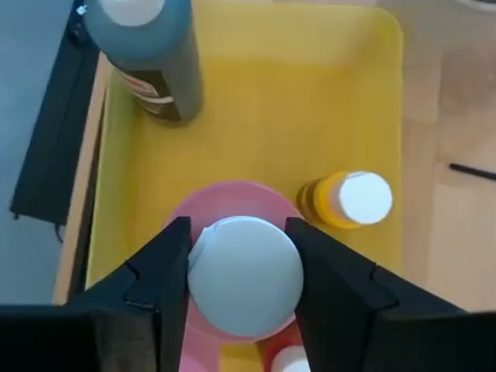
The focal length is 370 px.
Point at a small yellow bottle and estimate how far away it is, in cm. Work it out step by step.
Location: (349, 201)
Opposite edges: (345, 171), (345, 229)
Size in pixels = 229 - 171 = 58 px
Real size: about 3.2 cm
Distance from the camera = focal length * real size / size in pixels = 370 * 3.2 / 58 = 20.4 cm
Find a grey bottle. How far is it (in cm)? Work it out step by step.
Location: (144, 33)
Opposite edges: (96, 45), (194, 33)
Size in pixels = sqrt((194 - 96)^2 + (45 - 33)^2) = 99 px
Real size: about 4.5 cm
Distance from the camera = focal length * real size / size in pixels = 370 * 4.5 / 99 = 16.8 cm
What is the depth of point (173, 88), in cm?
21.2
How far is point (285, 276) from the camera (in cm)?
8.4
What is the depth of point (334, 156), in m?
0.290
